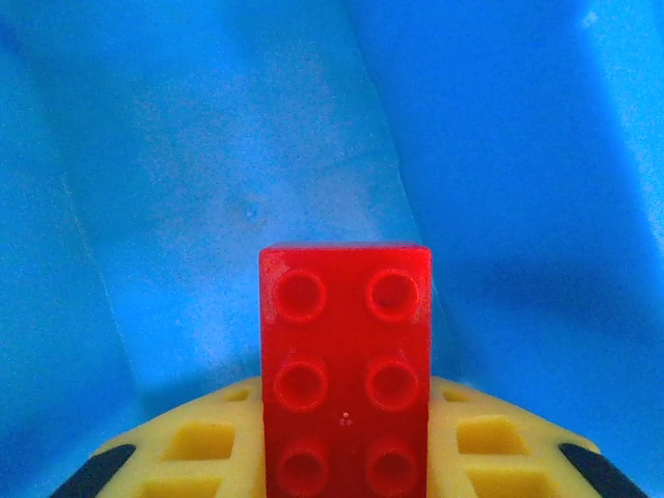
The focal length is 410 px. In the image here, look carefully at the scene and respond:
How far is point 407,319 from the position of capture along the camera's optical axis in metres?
0.070

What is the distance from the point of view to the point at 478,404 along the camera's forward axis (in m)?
0.076

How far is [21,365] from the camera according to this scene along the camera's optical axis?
0.110 meters

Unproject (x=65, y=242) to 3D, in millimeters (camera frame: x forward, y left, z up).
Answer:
(147, 99, 3)

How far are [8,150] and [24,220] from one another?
25mm

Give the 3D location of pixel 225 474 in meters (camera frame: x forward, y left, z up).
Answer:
(0.062, 0.017, -0.035)

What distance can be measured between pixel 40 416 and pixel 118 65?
5.00 inches

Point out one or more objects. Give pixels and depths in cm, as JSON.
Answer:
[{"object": "red brick", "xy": [344, 363], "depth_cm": 7.2}]

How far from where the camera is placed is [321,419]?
2.84 inches

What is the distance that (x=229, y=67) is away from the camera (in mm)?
161

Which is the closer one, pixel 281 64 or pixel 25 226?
pixel 25 226

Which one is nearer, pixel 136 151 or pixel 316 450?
pixel 316 450

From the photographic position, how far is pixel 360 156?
0.165 metres

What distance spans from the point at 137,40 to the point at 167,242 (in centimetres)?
8.0

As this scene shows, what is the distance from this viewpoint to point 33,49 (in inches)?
6.08

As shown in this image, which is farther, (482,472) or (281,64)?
(281,64)

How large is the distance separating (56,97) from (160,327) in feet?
0.321

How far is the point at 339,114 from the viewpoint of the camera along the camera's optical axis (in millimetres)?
165
